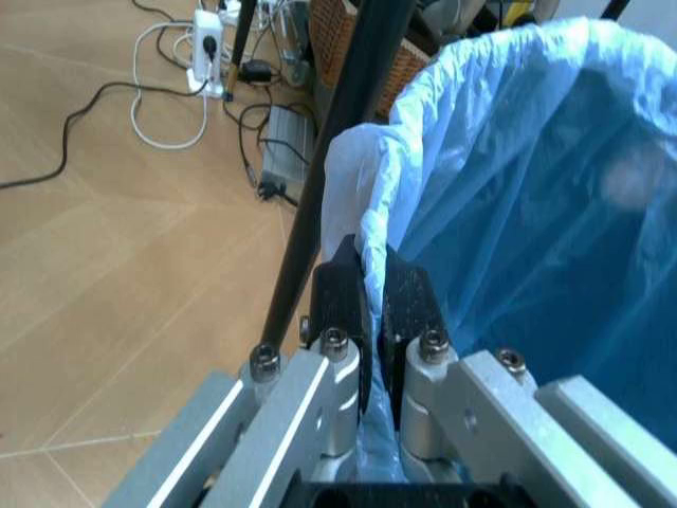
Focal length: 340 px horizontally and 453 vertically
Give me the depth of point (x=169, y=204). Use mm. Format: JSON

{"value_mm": 766}

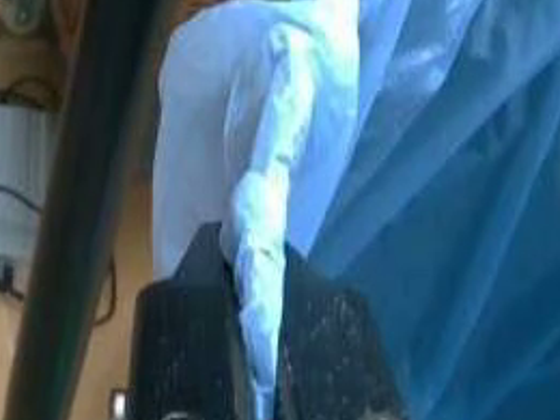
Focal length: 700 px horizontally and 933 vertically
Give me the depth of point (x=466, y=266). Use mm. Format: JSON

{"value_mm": 214}

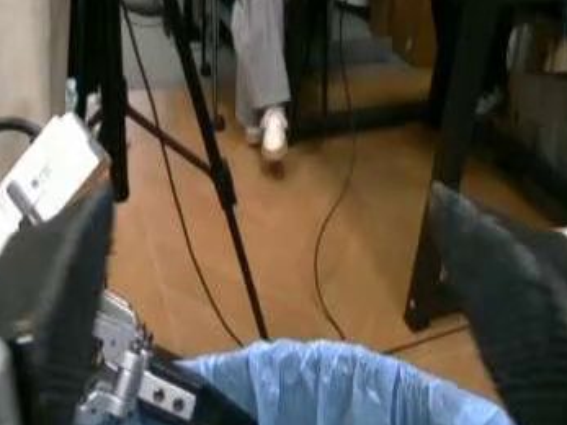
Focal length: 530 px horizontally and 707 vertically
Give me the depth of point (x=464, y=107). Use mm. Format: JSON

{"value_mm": 1224}

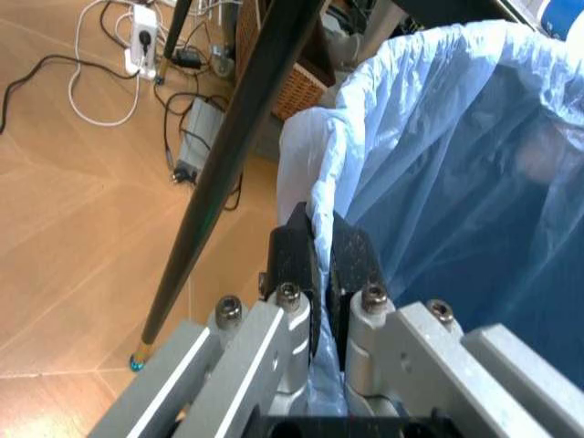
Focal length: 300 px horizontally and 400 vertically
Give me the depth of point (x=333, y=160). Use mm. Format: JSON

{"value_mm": 123}

